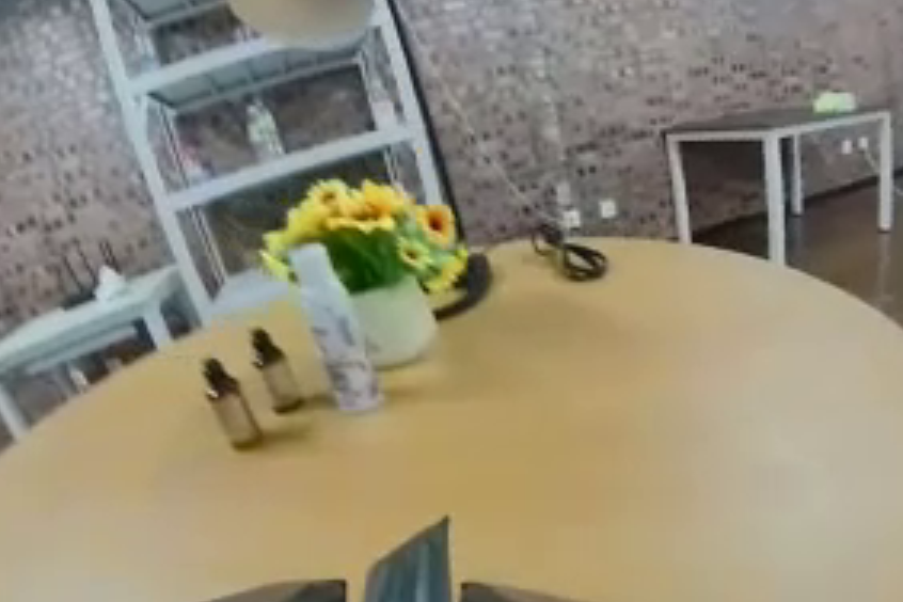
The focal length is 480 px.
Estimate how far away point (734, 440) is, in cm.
24.9
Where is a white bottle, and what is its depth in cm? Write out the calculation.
Pixel: (328, 305)
Edges: (308, 248), (361, 409)
Size in pixels = sqrt((361 - 308)^2 + (409 - 248)^2) = 169 px
True size: about 14.0 cm
Distance = focal length * true size / size in pixels = 480 * 14.0 / 169 = 39.8 cm
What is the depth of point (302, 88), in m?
2.114
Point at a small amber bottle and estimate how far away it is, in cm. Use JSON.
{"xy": [270, 360], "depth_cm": 42.8}
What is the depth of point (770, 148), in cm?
182.2
